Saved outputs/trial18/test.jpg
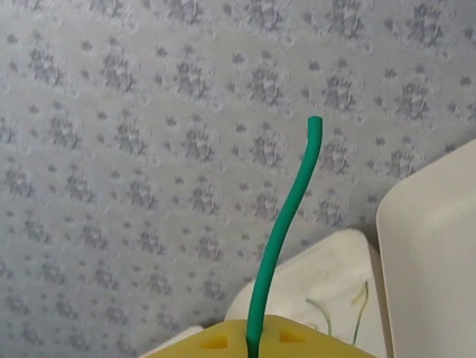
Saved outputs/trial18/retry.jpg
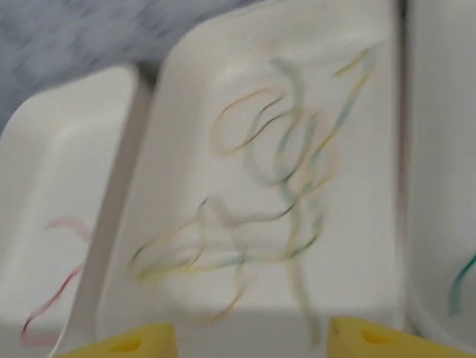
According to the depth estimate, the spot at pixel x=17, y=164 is 63.6 cm from the camera.
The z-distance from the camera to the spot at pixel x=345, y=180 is 39.5 cm.
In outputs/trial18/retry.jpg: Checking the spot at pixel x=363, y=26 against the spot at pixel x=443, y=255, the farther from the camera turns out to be the spot at pixel x=363, y=26.
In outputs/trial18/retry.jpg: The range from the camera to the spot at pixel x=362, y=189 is 38.1 cm.
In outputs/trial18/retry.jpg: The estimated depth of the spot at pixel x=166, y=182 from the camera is 46.7 cm.
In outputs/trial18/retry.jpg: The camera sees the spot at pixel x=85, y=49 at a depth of 56.2 cm.
